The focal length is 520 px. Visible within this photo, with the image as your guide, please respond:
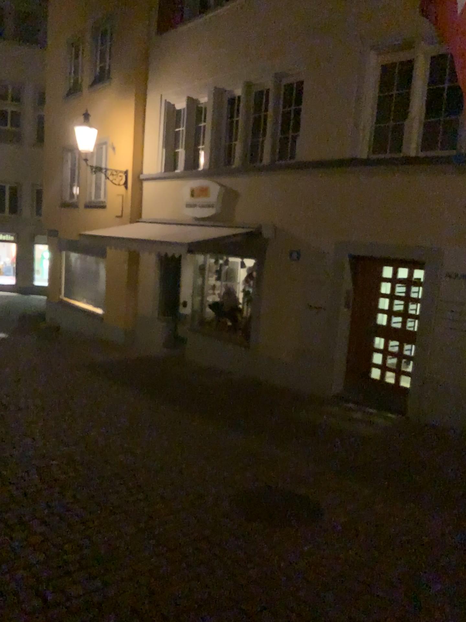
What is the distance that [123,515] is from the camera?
3.61m

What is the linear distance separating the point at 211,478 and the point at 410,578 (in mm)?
1786

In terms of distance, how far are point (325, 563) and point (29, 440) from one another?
10.2ft

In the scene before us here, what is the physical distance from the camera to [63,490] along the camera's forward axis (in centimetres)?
392

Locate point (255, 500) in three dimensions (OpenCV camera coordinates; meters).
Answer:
(0.18, 1.52, 4.03)

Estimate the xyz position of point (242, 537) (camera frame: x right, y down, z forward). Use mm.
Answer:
(70, 1534, 3438)

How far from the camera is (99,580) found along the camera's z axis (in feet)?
9.27

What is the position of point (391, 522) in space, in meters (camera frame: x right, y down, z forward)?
(1.17, 1.60, 3.83)

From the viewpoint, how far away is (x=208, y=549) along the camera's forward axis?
10.7ft

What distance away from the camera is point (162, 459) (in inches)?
187

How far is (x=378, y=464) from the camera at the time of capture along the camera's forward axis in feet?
16.4

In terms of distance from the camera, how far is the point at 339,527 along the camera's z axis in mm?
3695

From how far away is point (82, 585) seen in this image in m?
2.78

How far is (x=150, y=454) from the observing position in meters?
4.85
